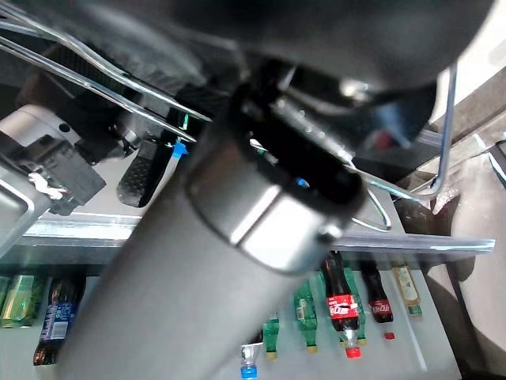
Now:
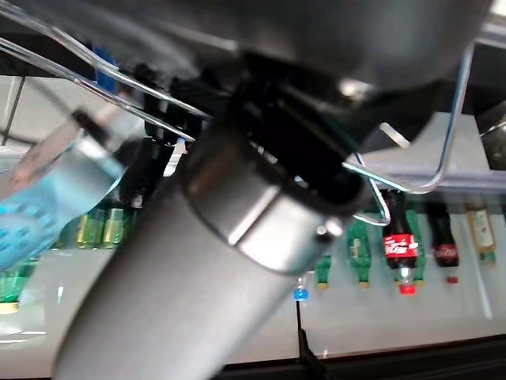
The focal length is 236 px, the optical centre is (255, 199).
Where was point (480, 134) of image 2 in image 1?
[393, 201]
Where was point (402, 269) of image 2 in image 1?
[347, 331]
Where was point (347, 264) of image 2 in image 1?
[294, 327]
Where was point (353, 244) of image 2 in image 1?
[299, 304]
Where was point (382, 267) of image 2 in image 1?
[327, 327]
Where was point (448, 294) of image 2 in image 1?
[388, 351]
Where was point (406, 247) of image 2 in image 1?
[348, 307]
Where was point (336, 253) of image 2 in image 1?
[283, 315]
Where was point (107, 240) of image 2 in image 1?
[5, 317]
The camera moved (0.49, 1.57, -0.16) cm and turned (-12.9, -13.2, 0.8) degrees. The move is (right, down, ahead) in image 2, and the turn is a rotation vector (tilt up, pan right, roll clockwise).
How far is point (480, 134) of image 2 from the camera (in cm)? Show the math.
In image 1: (393, 201)
Lens distortion: small
With the camera's turn undone = (393, 201) rotated by (12.9, 13.2, -0.8) degrees = (484, 139)
Parallax in y = 139 - 134 = 5 px, too small to triangulate
Estimated depth: about 88.4 cm
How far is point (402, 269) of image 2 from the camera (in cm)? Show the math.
In image 1: (347, 331)
Lens distortion: small
With the camera's turn undone = (347, 331) rotated by (12.9, 13.2, -0.8) degrees = (405, 278)
Parallax in y = 278 - 269 = 9 px, too small to triangulate
Estimated depth: about 47.0 cm
